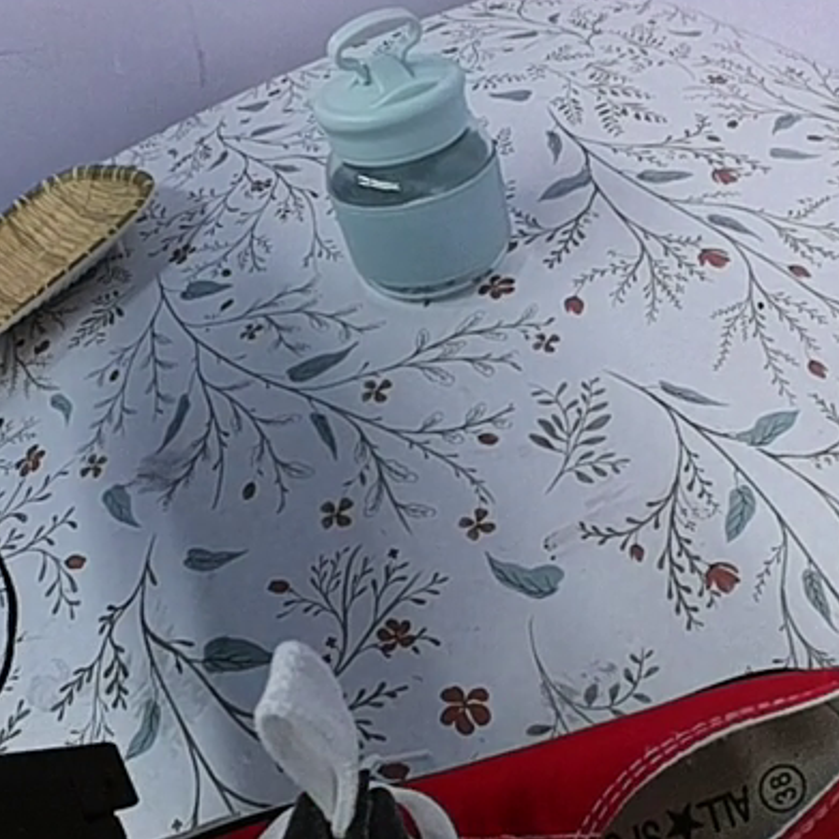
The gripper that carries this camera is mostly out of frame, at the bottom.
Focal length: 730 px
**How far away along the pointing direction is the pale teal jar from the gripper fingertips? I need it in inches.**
9.7 inches.

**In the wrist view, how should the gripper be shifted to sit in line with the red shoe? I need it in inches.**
3.1 inches to the right; 2.8 inches down.

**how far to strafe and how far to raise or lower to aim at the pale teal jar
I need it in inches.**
1.2 inches to the right; 2.5 inches up.

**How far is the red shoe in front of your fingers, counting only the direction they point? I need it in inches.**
1.5 inches.

